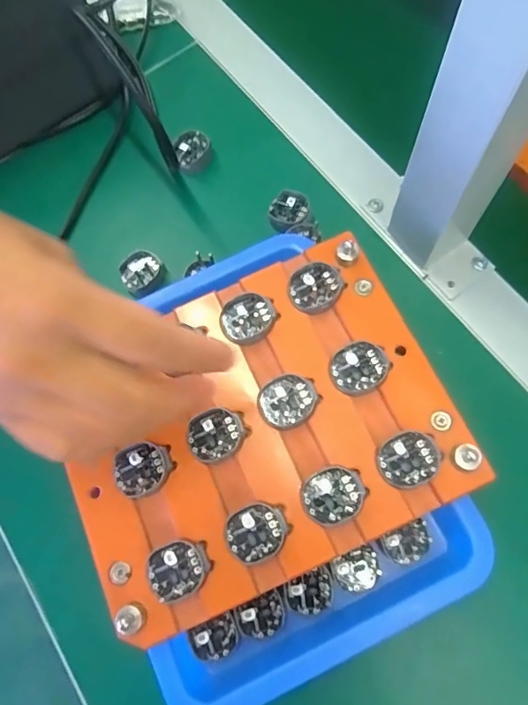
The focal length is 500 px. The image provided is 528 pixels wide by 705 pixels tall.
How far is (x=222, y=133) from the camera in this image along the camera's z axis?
0.416 metres

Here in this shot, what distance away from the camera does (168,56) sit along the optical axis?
1.295ft

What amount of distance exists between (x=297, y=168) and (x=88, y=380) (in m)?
0.304

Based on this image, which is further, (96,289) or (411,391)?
(411,391)

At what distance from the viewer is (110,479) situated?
0.815ft

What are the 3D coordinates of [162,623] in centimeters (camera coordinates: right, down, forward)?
(-4.6, 12.4, 22.8)

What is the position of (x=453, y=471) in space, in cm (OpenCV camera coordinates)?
(9.0, 5.6, 23.5)

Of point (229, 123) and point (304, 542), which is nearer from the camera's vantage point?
point (304, 542)

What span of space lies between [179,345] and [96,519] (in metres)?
0.117

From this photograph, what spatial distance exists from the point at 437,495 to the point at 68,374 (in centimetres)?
17.3

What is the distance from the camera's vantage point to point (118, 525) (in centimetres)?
24.2

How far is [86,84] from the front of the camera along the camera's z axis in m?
0.370

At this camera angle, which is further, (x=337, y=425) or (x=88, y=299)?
(x=337, y=425)

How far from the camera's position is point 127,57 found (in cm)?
38.1

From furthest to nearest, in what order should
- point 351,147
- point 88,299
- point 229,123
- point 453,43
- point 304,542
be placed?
point 229,123 → point 351,147 → point 304,542 → point 453,43 → point 88,299

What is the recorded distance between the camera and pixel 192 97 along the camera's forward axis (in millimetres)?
404

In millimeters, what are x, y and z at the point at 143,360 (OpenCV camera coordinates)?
(-42, 3, 174)

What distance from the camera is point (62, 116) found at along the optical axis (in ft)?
1.239

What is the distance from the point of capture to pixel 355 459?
243mm

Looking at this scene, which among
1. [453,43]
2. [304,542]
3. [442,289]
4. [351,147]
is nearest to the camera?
[453,43]

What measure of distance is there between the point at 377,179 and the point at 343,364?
16.3cm

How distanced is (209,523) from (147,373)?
10.0cm

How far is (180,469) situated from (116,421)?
7.5cm
